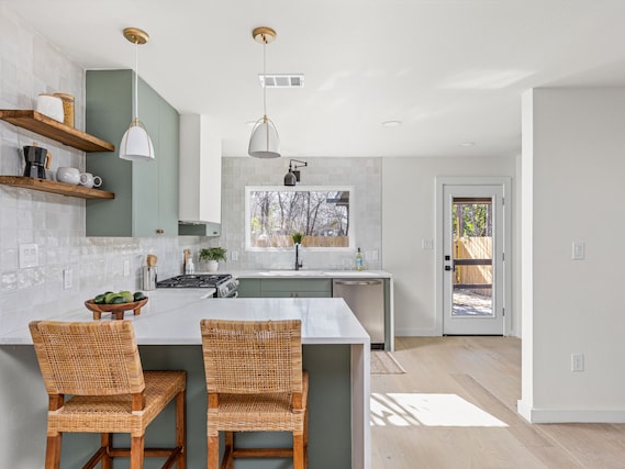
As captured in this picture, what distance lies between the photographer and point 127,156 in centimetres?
176

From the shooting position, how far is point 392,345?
4.34 metres

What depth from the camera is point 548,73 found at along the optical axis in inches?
96.3

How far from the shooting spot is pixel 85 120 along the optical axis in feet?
7.30

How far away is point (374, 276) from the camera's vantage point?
14.2 feet

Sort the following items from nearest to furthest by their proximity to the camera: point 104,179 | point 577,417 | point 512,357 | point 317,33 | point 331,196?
point 317,33 < point 104,179 < point 577,417 < point 512,357 < point 331,196

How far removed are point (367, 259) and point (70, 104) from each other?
3764mm

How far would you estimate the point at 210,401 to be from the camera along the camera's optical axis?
58.5 inches

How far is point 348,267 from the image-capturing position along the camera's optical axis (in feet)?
16.1

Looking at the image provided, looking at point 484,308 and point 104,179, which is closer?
point 104,179

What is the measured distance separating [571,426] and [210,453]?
2.54 metres

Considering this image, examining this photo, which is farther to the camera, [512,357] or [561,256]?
[512,357]

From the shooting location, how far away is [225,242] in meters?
4.86

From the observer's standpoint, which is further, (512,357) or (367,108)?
(512,357)

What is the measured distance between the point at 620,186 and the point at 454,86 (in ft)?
4.51

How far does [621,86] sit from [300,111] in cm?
227

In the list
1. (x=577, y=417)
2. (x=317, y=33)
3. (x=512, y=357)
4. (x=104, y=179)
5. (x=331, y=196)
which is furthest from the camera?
(x=331, y=196)

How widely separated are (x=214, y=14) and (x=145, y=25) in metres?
0.36

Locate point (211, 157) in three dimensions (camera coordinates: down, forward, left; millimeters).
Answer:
(-718, 3502, 946)

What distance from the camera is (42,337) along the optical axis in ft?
4.52

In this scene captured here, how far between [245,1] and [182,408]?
75.0 inches

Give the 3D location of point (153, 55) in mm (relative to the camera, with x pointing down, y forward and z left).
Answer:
(-1003, 2087, 893)

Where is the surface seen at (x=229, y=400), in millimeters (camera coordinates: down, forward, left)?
(692, 1566, 349)
